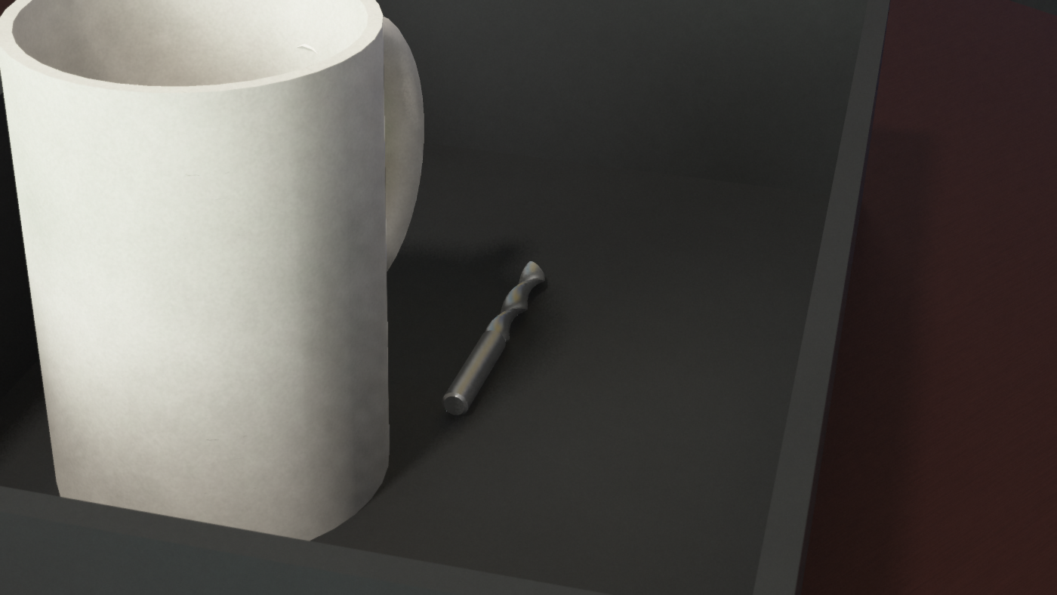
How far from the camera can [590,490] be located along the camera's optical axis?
0.382 m

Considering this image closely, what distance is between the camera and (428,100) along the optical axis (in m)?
0.534

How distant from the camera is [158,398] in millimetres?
337

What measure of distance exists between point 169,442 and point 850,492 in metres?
0.155

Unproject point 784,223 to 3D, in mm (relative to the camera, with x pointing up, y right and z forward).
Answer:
(22, 76, 499)

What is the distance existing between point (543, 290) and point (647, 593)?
0.421ft

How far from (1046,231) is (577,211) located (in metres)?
0.141

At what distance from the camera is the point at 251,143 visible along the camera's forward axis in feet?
1.025

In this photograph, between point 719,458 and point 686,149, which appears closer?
point 719,458

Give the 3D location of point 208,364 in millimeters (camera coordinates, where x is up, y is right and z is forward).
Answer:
(-13, -63, 333)

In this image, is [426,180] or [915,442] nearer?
[915,442]

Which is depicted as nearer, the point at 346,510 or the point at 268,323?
the point at 268,323

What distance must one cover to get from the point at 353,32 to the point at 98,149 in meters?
0.068

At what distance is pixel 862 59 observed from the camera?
421 millimetres

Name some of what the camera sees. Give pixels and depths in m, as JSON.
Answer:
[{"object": "mug", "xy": [214, 248], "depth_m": 0.320}]

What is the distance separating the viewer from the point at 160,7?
36.9 centimetres

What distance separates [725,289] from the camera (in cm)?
46.4

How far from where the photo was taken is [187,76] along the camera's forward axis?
1.241 feet
